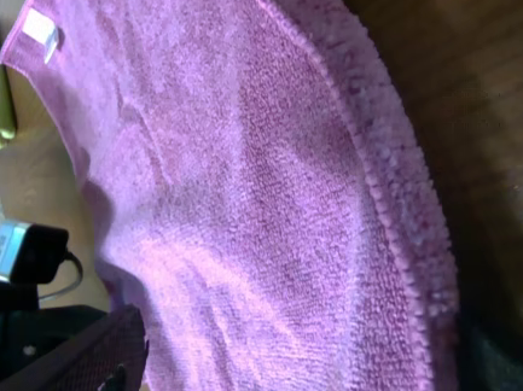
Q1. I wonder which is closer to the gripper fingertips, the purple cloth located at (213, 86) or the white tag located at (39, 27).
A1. Should be the purple cloth.

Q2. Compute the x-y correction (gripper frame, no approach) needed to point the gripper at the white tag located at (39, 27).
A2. The in-plane displacement from the gripper axis to the white tag located at (39, 27) amounts to 18.0 cm to the left and 6.0 cm up.

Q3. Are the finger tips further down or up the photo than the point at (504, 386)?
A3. In the photo, the finger tips appear further up.

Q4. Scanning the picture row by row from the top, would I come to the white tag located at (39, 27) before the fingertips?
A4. Yes.

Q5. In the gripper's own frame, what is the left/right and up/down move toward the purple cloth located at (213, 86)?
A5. It's 2.8 cm to the left and 4.4 cm up.

